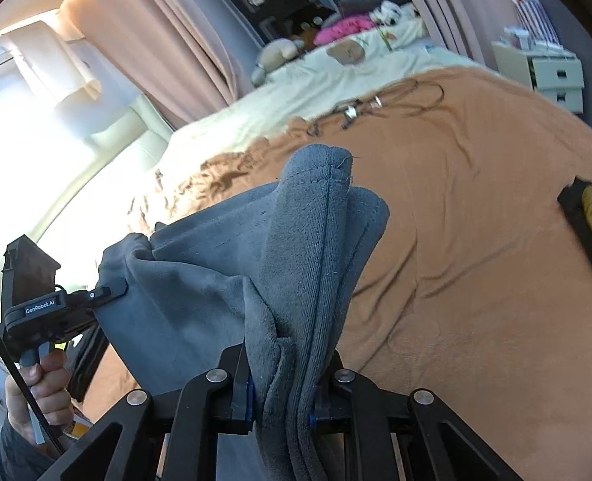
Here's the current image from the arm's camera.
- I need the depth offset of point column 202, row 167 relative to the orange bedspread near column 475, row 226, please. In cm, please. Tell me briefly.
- Around 74.0 centimeters deeper.
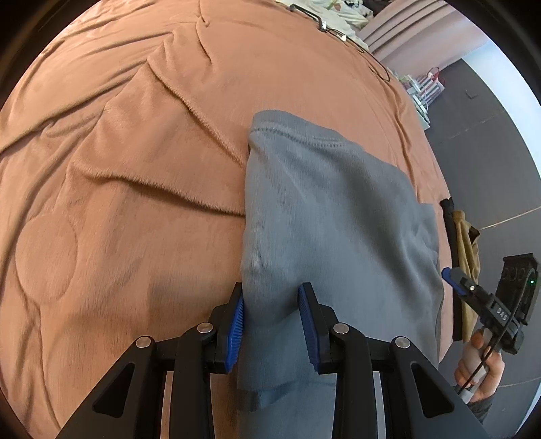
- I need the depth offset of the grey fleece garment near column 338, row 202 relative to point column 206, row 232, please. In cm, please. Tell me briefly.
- Around 3.8 centimeters deeper.
